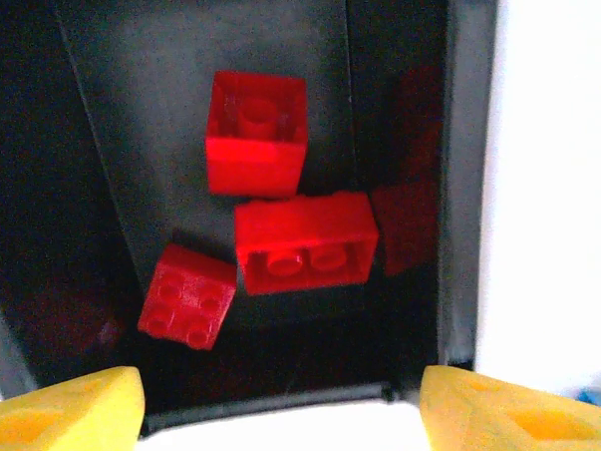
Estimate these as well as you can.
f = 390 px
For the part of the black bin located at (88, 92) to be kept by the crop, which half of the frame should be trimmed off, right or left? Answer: right
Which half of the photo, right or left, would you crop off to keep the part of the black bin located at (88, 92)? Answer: right
